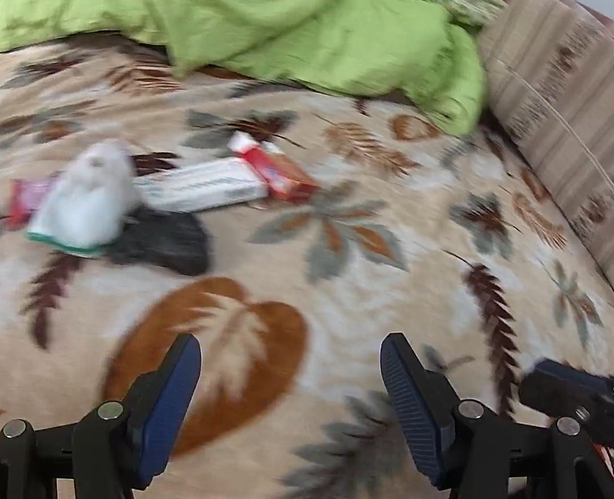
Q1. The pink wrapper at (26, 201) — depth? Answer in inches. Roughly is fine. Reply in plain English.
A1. Somewhere near 8 inches.

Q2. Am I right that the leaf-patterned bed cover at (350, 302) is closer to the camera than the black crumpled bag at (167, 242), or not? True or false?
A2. False.

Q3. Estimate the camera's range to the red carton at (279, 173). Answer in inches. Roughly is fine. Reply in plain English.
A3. Maybe 13 inches.

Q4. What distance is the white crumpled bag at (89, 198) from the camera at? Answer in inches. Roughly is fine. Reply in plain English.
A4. Roughly 8 inches.

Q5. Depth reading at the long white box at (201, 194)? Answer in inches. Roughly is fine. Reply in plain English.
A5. Estimated at 11 inches.

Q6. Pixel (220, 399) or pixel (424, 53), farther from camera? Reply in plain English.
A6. I'd go with pixel (424, 53).

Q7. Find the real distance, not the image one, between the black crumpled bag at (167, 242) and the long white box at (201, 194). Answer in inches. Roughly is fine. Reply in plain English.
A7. Straight line: 3 inches.

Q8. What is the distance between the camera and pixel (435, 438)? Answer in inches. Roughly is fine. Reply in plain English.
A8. The camera is 3 inches from pixel (435, 438).

